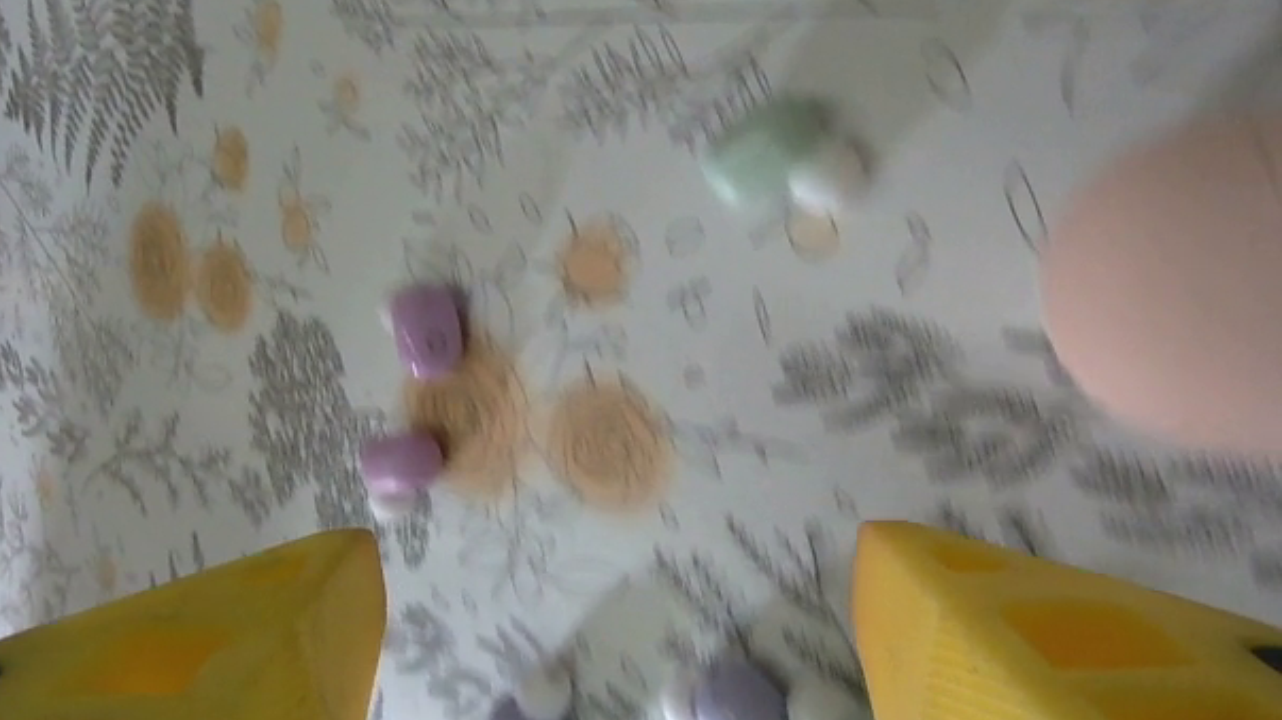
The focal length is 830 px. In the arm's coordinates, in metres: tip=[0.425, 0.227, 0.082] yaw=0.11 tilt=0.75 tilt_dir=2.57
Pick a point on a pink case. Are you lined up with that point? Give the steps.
Pink case: at (1176, 294)
Where the gripper would land if lowered vertically: (833, 447)
Error right in the image ≈ 0.052 m
Error up in the image ≈ 0.028 m
Image right, in the arm's axes = (cos(yaw), sin(yaw)) = (cos(0.11), sin(0.11)) = (0.994, 0.110)
Image up, in the arm's axes = (-sin(yaw), cos(yaw)) = (-0.110, 0.994)
Move = error right × image right + error up × image up = 0.052 × (0.994, 0.110) + 0.028 × (-0.110, 0.994) = (0.049, 0.034) m
New position = tip + move = (0.425, 0.227) + (0.049, 0.034) = (0.474, 0.261) m
Distance to move = √(0.049² + 0.034²) = 0.060 m
Lined up (within 0.02 m)? 0.060 ≥ 0.02, so no
